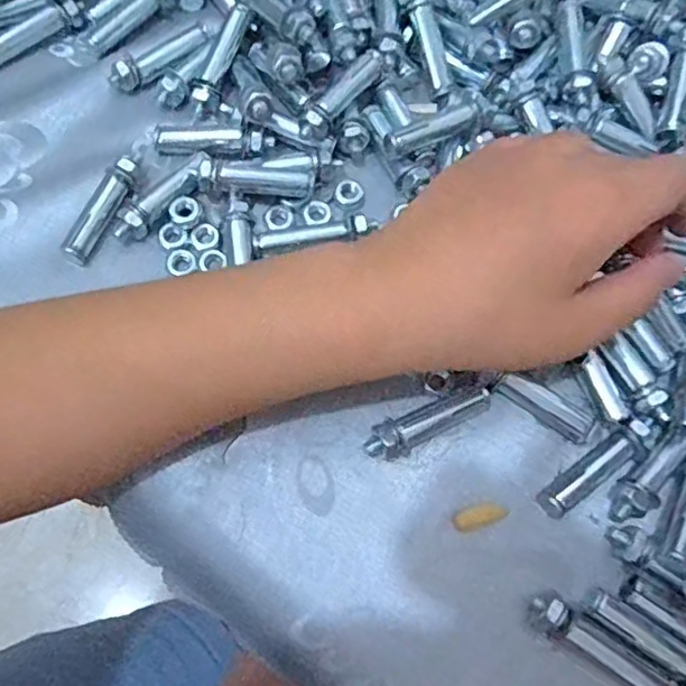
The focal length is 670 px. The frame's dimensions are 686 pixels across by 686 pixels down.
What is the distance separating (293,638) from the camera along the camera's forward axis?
250mm

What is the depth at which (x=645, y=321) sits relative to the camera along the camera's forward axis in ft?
0.97

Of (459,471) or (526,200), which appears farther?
(459,471)

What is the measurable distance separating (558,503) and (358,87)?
0.20 metres

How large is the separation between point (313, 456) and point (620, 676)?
0.445 ft

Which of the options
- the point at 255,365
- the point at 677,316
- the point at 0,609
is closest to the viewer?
the point at 255,365

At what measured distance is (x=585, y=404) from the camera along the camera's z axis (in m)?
0.29

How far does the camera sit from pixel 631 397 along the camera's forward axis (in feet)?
0.93

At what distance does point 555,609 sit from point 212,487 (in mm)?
133

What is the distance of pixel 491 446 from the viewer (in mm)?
279

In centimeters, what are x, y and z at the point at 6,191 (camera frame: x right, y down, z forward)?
(-15.3, -6.9, 28.9)

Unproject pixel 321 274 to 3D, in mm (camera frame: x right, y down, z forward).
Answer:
(-8, -23, 223)

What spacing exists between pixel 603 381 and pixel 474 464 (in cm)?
6.3

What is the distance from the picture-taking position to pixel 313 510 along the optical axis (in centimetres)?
26.3

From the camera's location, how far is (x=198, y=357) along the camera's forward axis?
0.722 ft

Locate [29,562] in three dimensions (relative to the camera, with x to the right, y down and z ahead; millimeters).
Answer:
(-445, 310, 917)

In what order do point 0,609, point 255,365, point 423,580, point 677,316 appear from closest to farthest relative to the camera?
point 255,365, point 423,580, point 677,316, point 0,609

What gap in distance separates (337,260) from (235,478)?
9.8 centimetres

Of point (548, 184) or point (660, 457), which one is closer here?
point (548, 184)

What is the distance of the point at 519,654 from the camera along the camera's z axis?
0.26 metres

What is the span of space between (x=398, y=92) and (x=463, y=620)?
23.7 centimetres

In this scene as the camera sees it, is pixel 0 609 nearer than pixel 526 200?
No

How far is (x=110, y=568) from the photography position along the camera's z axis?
3.115ft
